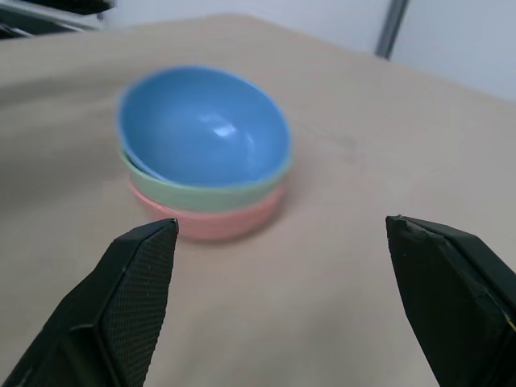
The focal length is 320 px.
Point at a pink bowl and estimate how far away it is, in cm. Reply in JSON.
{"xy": [197, 226], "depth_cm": 23.2}
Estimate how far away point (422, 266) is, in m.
0.078
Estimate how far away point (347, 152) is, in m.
0.390
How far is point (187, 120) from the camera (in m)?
0.284
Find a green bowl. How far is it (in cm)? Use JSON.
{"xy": [197, 199], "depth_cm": 21.5}
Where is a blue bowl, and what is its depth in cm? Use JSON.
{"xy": [199, 126], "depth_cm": 28.9}
